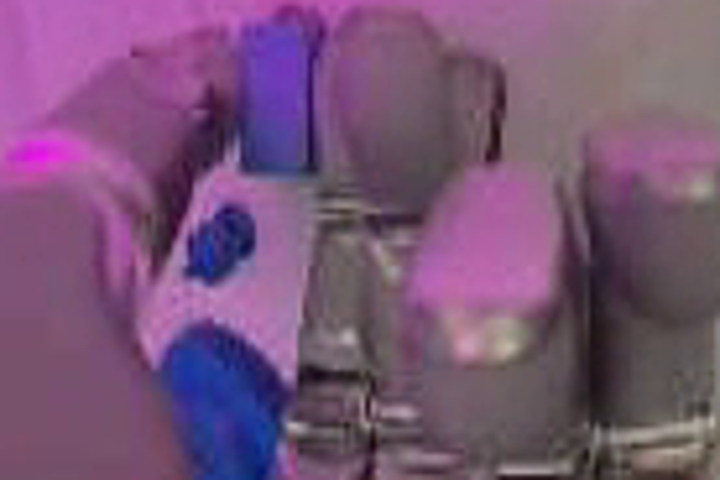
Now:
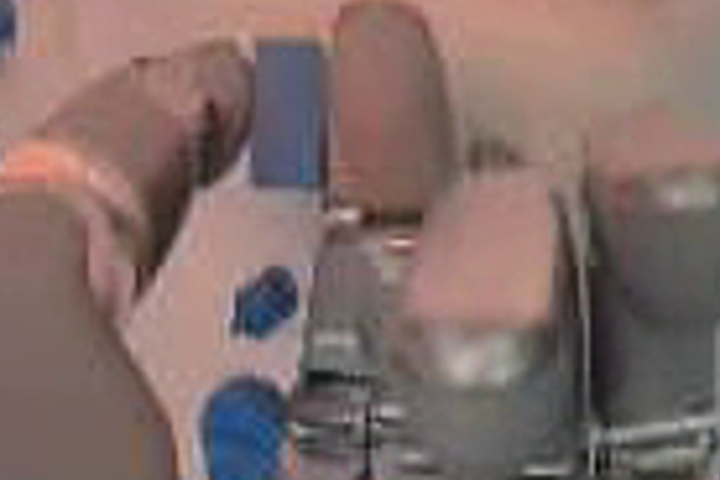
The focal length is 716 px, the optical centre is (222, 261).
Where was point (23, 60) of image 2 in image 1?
out of view
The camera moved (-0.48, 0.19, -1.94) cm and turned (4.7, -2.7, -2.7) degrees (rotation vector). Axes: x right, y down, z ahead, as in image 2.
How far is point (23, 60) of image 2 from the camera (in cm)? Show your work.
Match in image 1: out of view, so can't triangulate
Depth by eye ≈ 26.5 cm
